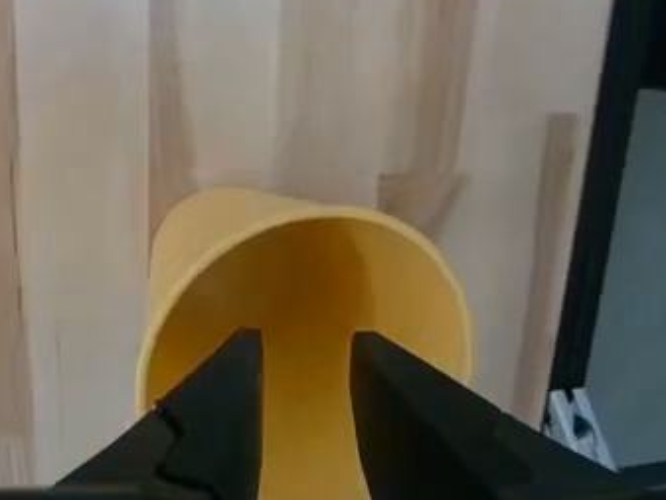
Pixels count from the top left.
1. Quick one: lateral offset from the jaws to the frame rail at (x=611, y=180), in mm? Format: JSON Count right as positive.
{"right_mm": 150}
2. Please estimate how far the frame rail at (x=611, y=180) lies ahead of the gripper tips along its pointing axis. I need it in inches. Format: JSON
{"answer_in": 7.1}
